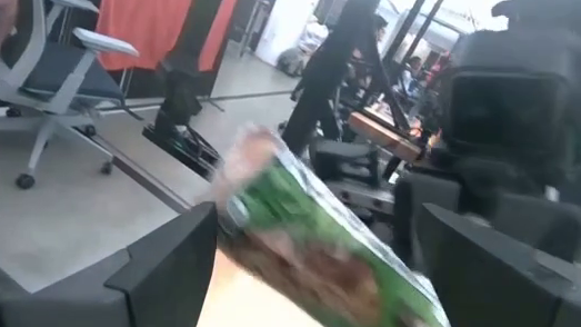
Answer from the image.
* **pixel 131,60 range from camera:** 2307 millimetres
* **pixel 469,297 depth from viewpoint:** 82 millimetres
* **depth gap pixel 212,159 vs pixel 496,149:** 525 millimetres
